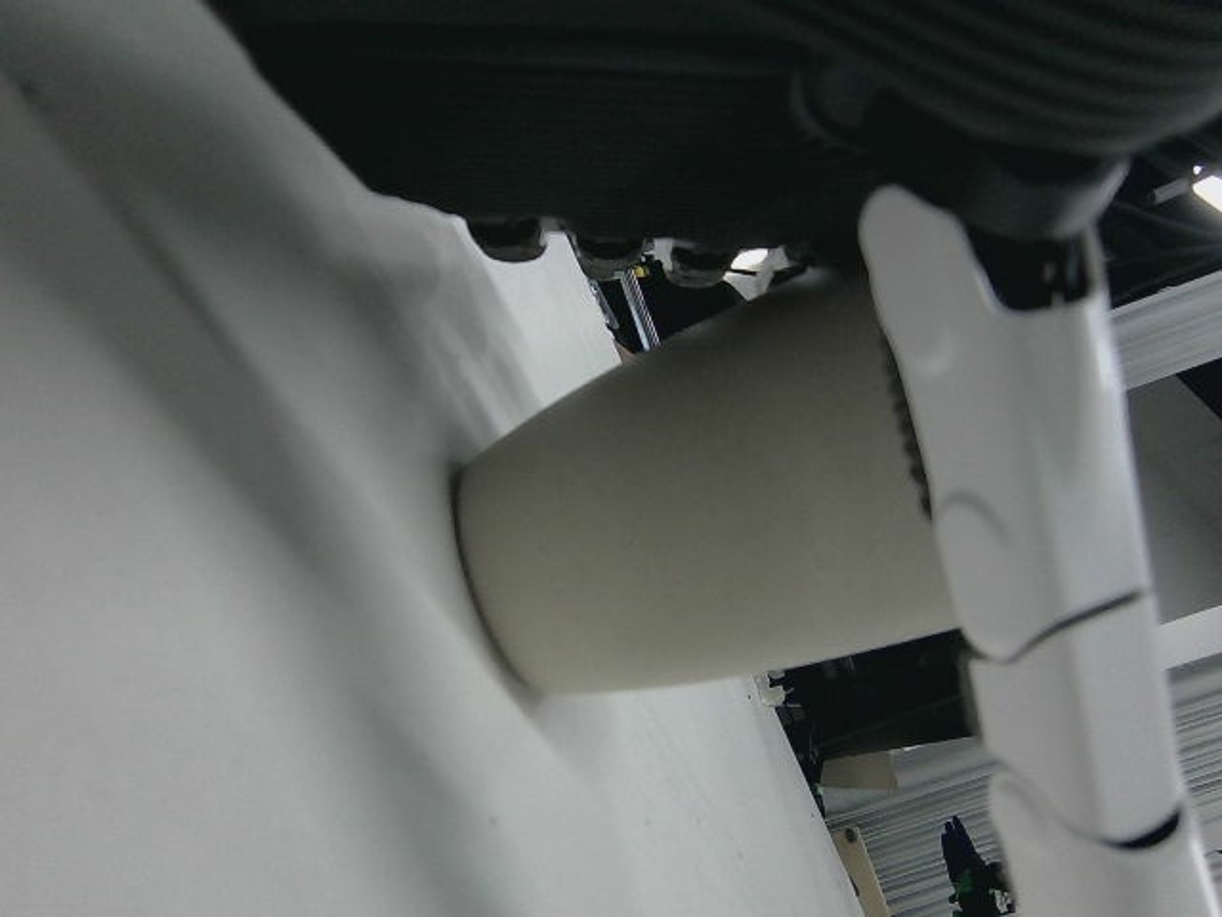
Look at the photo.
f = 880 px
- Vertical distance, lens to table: 0.06 m
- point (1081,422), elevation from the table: 0.09 m
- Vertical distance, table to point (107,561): 0.00 m
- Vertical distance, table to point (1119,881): 0.08 m
